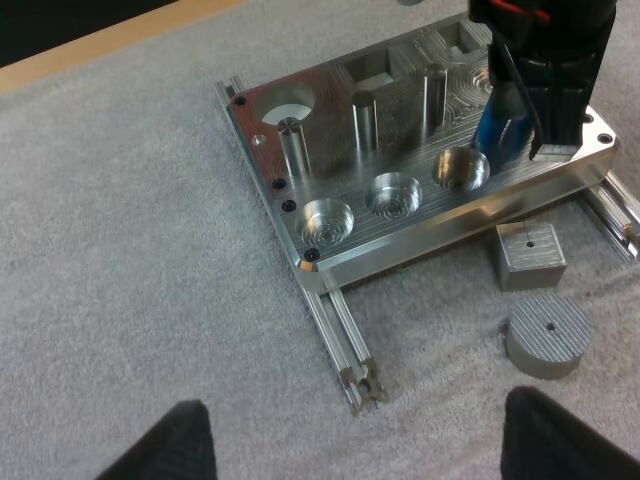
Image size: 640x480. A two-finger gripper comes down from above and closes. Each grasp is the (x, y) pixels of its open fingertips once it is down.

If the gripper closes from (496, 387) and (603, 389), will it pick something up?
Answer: No

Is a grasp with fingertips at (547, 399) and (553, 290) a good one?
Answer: No

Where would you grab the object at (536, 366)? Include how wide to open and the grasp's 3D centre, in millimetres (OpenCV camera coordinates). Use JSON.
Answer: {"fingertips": [[494, 370], [604, 331]], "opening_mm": 79, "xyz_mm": [143, 66, 403]}

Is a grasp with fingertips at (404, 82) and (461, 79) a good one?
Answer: No

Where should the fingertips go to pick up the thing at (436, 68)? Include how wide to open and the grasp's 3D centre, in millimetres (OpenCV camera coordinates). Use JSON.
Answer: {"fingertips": [[406, 104], [459, 104]], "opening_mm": 38, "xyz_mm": [73, -107, 447]}

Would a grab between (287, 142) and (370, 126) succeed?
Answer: No

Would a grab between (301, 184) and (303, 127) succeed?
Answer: Yes

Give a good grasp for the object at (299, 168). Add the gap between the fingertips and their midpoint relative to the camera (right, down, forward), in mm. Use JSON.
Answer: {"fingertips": [[270, 161], [322, 149]], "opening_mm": 38, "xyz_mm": [-26, -68, 433]}

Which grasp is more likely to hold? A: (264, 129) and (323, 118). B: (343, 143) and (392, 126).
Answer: B

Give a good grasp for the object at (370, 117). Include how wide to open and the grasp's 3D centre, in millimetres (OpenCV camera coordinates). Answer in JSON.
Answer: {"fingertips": [[340, 132], [392, 127]], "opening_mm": 38, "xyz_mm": [24, -88, 439]}

